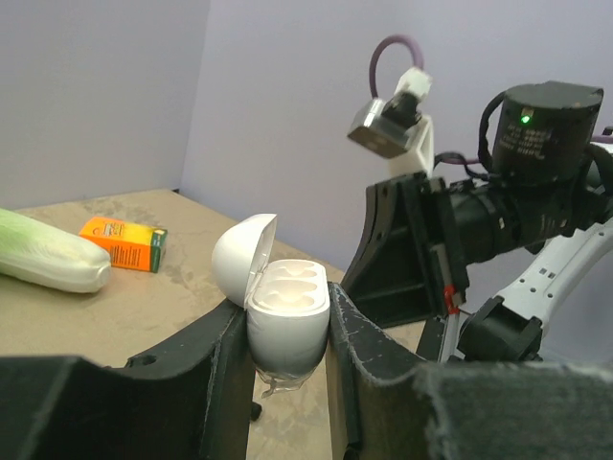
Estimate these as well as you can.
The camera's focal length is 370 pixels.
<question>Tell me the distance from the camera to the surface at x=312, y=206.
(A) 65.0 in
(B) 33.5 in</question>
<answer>B</answer>
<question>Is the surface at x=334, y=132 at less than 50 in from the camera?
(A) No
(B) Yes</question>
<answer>B</answer>
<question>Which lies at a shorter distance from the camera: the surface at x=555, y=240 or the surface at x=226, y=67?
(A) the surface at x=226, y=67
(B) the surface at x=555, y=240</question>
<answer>B</answer>
